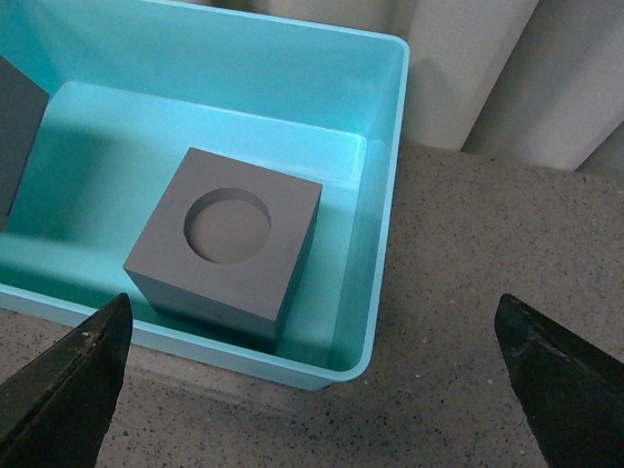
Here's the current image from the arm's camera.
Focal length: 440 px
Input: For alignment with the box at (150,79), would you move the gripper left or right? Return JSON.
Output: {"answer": "left"}
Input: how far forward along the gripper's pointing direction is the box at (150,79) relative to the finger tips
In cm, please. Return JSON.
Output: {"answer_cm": 33.1}
